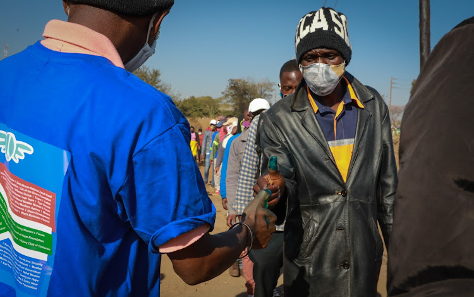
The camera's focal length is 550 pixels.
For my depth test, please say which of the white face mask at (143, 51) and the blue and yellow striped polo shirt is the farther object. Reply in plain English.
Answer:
The farther one is the blue and yellow striped polo shirt.
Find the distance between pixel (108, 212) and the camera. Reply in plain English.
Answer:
Pixel (108, 212) sits about 1.34 m away.
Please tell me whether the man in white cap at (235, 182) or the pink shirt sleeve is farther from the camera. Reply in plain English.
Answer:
the man in white cap
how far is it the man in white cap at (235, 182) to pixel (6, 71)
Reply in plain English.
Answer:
Roughly 2.40 m.
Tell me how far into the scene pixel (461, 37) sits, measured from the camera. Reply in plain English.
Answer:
About 1.07 m.
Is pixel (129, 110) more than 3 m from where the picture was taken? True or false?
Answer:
False
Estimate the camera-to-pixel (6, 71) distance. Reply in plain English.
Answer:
Somewhere near 1.44 m.
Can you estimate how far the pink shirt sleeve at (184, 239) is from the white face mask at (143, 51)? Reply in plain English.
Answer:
Just about 0.52 m.
